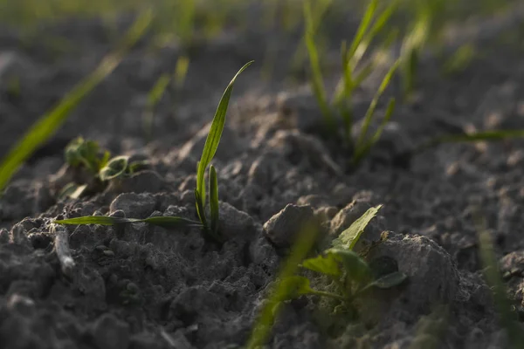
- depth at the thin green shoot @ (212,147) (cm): 35.8
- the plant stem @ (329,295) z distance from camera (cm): 32.8
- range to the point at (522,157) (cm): 48.4
